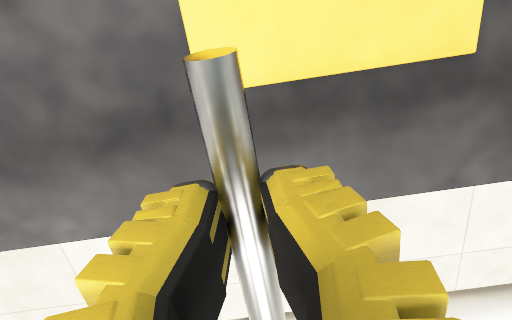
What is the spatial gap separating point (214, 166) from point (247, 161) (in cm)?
1.1

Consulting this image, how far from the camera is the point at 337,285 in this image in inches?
2.68

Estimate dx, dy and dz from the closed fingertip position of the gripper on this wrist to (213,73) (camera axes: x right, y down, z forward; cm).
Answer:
(-0.8, -4.7, -2.5)

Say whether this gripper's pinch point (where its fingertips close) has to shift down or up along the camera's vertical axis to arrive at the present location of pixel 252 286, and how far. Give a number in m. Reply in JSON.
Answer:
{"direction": "down", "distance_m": 0.025}

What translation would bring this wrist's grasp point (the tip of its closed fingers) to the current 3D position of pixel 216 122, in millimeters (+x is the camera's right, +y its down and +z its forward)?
(-8, -34, -18)

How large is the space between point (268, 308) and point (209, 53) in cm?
10.1

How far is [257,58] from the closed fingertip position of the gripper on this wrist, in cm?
17.5

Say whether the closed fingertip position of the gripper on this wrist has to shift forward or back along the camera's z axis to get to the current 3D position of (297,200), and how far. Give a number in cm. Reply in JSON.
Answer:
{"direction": "back", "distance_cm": 2.0}

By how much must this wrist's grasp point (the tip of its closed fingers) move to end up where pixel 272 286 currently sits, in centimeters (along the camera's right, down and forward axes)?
(1.0, 2.7, 1.7)

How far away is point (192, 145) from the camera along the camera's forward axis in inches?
11.57

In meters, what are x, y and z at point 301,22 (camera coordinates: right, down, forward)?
(0.033, -0.101, 0.247)

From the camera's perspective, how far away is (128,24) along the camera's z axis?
0.247 metres

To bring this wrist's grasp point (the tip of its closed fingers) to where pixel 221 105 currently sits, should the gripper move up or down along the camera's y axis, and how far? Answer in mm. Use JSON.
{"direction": "up", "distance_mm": 39}

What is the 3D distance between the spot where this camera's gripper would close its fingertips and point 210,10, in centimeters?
18.4

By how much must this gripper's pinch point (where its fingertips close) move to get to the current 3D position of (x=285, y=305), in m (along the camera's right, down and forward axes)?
(0.153, 0.715, 1.588)

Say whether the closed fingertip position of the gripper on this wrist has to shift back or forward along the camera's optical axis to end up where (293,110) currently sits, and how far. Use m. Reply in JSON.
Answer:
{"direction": "forward", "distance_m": 0.167}

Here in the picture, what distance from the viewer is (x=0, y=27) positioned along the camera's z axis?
245 mm

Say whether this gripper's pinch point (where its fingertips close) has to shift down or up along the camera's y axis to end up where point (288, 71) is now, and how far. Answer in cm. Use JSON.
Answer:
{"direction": "up", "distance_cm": 9.3}

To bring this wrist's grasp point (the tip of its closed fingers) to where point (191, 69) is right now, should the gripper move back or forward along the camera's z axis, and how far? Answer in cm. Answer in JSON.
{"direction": "back", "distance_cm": 2.4}

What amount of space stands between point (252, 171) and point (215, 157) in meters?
0.013
